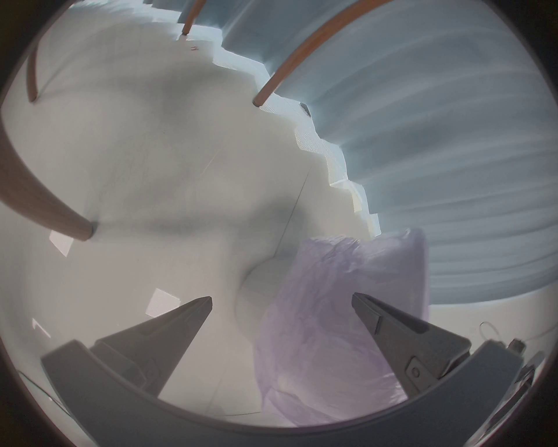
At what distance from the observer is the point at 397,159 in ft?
1.144

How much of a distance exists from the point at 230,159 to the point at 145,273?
8.79 inches

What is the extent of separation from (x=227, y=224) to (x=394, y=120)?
0.521 m

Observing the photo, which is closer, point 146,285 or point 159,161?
point 146,285

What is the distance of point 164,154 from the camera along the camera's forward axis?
7.13 inches

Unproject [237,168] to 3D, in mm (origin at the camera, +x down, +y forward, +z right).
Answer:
(-100, 257, -75)

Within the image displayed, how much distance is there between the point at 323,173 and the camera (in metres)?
0.432

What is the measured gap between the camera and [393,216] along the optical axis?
57.7cm

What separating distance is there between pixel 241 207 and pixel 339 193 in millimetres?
355

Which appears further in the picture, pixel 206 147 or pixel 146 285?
pixel 206 147

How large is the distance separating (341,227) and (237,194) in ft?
1.137

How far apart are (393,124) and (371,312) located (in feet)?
1.707

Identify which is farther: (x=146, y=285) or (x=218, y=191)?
(x=218, y=191)

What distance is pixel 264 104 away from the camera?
0.319 meters

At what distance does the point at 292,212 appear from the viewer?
0.331 metres

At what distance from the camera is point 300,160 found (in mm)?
371

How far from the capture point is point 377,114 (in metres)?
0.295

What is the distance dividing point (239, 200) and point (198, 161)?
0.310ft

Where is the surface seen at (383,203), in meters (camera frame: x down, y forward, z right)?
(-0.080, 0.529, 0.422)

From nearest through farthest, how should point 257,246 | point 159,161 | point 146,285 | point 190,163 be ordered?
point 146,285 < point 159,161 < point 190,163 < point 257,246

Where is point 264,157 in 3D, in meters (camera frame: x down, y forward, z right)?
(-0.140, 0.299, -0.030)

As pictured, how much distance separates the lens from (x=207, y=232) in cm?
21.5

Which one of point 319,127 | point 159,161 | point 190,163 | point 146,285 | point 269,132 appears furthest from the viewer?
point 319,127
